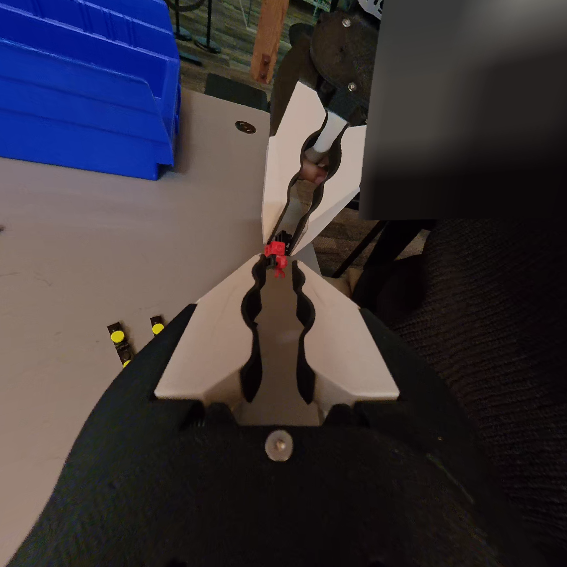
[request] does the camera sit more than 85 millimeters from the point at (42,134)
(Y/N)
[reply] Y
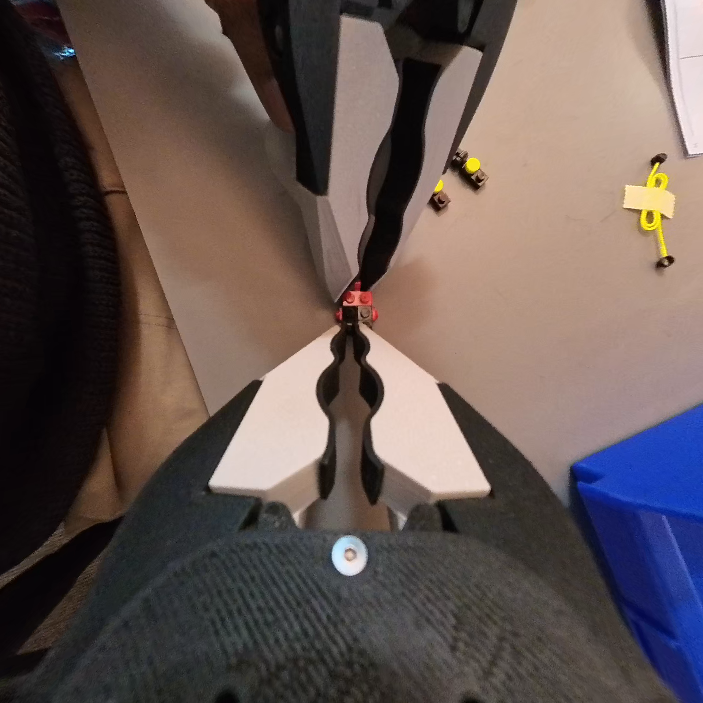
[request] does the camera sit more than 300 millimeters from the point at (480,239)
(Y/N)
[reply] N
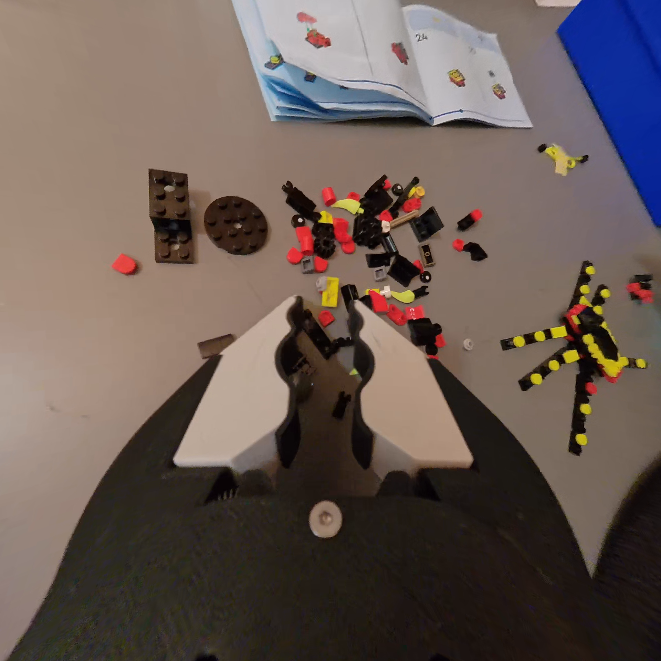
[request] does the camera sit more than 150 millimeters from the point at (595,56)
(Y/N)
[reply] Y
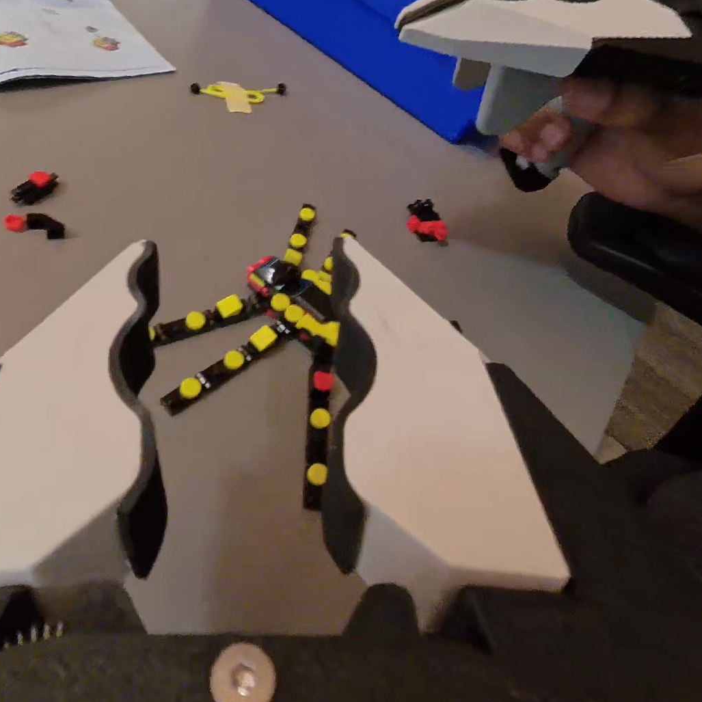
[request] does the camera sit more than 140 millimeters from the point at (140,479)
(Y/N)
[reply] N
